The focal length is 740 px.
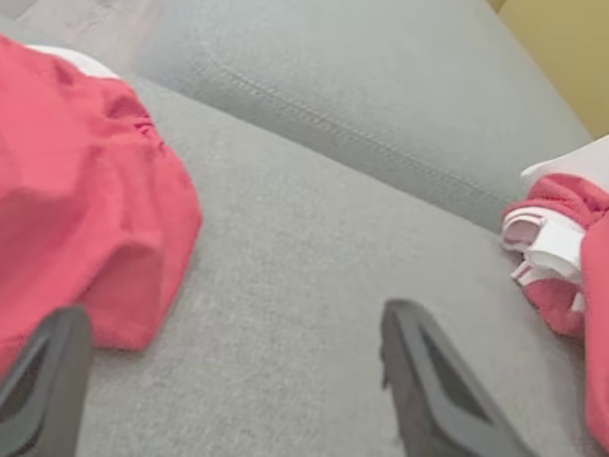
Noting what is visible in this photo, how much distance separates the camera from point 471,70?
86.1 cm

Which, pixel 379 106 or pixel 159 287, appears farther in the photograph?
pixel 379 106

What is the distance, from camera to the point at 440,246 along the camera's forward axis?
0.428m

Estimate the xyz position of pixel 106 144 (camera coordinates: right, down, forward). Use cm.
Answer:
(-7.6, -3.2, 27.7)

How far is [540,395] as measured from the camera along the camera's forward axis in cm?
34.0

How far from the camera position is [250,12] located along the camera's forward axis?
27.97 inches

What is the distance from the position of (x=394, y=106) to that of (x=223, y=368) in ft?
1.539

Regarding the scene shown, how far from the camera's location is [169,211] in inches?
11.19

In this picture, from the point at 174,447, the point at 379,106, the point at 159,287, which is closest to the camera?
the point at 174,447

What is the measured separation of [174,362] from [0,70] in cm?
12.7

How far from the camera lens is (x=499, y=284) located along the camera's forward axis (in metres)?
0.418

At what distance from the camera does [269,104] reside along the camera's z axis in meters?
0.626

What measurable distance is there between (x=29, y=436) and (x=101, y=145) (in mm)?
188

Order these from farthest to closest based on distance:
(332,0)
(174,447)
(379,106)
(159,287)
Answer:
(332,0) → (379,106) → (159,287) → (174,447)

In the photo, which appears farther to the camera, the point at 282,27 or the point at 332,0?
the point at 332,0

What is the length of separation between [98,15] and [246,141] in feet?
3.707

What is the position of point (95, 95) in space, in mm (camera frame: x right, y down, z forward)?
(-88, -56, 305)

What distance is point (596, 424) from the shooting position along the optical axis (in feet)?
1.028

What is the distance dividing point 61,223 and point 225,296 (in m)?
0.084

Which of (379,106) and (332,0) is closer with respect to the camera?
(379,106)

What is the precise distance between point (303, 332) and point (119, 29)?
4.177 feet

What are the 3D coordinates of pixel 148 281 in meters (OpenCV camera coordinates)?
(-0.052, 0.018, 0.241)

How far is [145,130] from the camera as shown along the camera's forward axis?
1.078ft
